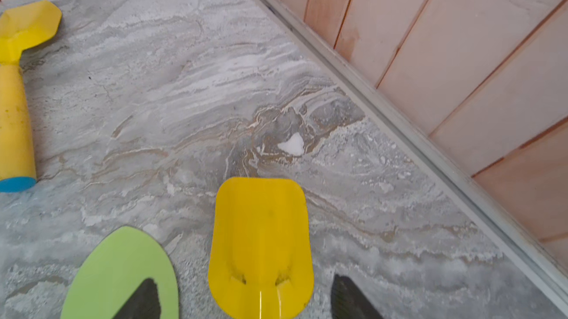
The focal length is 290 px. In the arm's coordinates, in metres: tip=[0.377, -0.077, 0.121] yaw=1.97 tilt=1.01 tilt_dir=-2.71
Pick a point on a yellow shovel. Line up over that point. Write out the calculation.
Yellow shovel: pixel (261, 250)
Going straight down, the gripper lands at: (257, 305)
Error right in the image ≈ 0.002 m
Error up in the image ≈ 0.028 m
Image right, in the arm's axes = (cos(yaw), sin(yaw)) = (cos(1.97), sin(1.97)) = (-0.389, 0.921)
Image up, in the arm's axes = (-sin(yaw), cos(yaw)) = (-0.921, -0.389)
Move = error right × image right + error up × image up = 0.002 × (-0.389, 0.921) + 0.028 × (-0.921, -0.389) = (-0.027, -0.009) m
Target = tip + move = (0.377, -0.077) + (-0.027, -0.009) = (0.350, -0.086) m
Distance to move = √((-0.027)² + (-0.009)²) = 0.028 m
Lined up before moving (within 0.02 m)? 0.028 ≥ 0.02, so no
